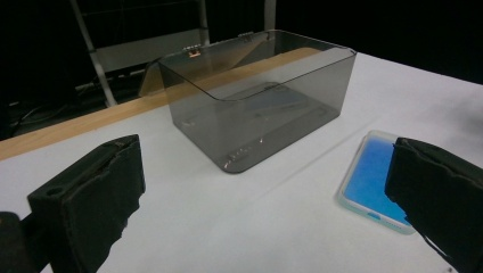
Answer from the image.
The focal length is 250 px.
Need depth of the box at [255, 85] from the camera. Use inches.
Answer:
about 18.6 in
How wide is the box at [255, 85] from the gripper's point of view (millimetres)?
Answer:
about 253 mm
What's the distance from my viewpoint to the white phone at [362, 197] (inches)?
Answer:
about 10.2 in
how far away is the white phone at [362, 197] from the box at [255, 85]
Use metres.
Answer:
about 0.287 m
